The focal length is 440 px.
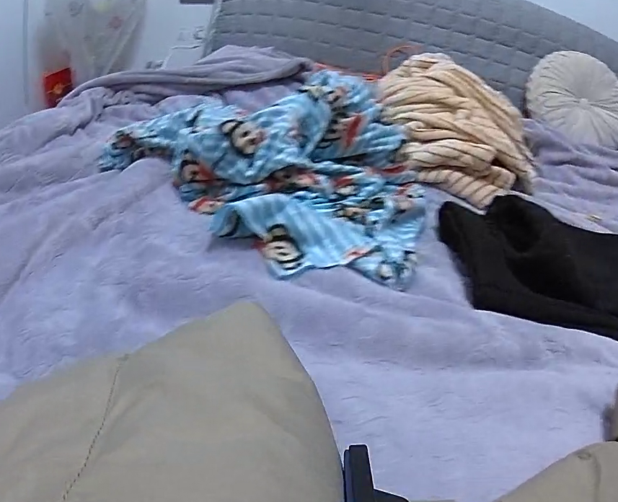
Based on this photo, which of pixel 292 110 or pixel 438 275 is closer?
pixel 438 275

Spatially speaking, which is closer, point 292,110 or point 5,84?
point 292,110

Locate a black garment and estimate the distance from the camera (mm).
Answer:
(573, 278), 481 mm

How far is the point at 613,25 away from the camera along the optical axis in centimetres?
120.5

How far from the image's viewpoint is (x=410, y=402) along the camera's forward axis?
33.8 centimetres

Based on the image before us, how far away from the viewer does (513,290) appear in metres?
0.461

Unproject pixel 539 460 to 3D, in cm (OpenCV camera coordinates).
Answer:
(18.9, 16.3, 29.8)

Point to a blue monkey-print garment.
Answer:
[299, 177]

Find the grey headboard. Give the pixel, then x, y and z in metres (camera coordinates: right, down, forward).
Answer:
(400, 11), at (0.269, -0.773, 1.244)

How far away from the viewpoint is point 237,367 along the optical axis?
4.55 inches

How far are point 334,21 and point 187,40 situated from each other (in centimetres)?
55.5

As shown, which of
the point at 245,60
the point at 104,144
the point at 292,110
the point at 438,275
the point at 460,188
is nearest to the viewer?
the point at 438,275

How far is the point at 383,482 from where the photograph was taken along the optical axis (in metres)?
0.270

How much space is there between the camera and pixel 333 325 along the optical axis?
382 mm

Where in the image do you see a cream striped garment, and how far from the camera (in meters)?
(458,119), 0.808 meters

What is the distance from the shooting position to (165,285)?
402mm

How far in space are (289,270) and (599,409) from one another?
0.343 m

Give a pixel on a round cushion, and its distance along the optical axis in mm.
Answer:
(580,97), 1128 mm

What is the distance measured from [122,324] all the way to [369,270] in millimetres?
257

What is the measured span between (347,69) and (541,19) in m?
0.673

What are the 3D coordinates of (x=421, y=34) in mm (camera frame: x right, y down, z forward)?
(334, -696, 1256)

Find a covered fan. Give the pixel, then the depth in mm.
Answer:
(97,11), 1359 mm

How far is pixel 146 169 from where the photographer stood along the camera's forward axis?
60.5cm
